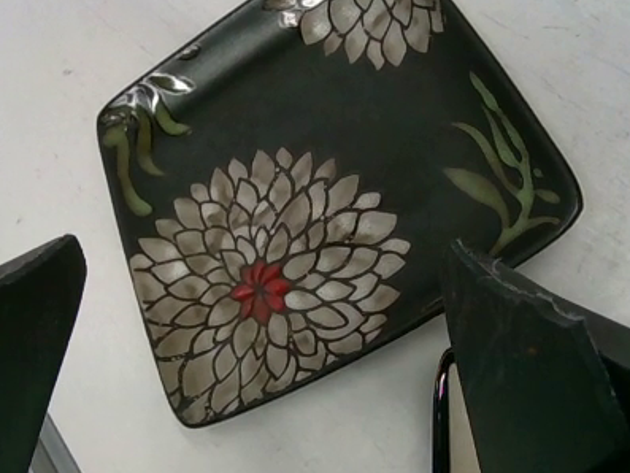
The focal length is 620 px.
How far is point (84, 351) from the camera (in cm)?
33.5
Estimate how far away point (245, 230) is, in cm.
30.4
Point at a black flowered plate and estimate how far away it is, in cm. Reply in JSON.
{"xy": [297, 162], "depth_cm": 30.6}
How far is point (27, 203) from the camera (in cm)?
39.4
